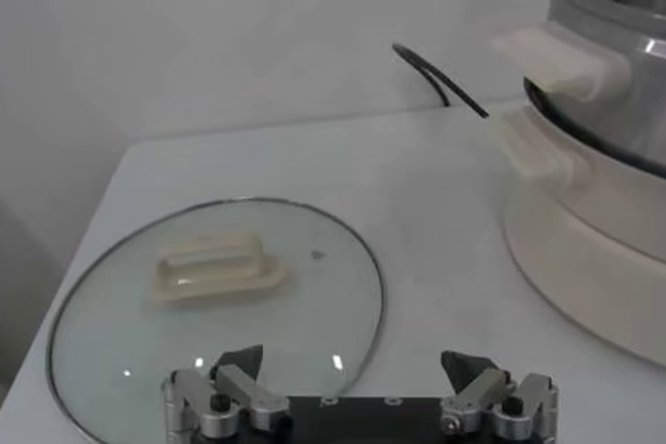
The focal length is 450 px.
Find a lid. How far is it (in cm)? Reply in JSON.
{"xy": [244, 273], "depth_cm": 36.3}
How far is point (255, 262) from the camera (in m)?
0.364
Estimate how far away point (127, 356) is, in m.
0.345
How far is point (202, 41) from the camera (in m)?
0.550
